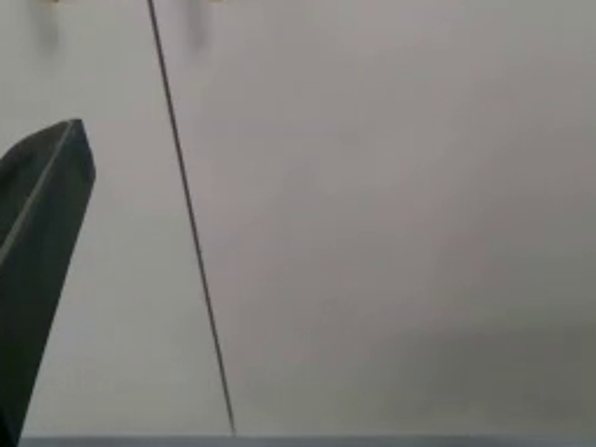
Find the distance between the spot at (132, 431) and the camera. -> 68.5 centimetres.
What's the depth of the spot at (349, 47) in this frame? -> Estimated at 38.7 centimetres.
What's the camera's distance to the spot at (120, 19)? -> It's about 37.6 centimetres away.
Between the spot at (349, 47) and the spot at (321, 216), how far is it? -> ~12.7 centimetres
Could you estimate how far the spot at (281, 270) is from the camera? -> Roughly 51.9 centimetres.
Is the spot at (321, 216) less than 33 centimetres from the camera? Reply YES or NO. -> NO
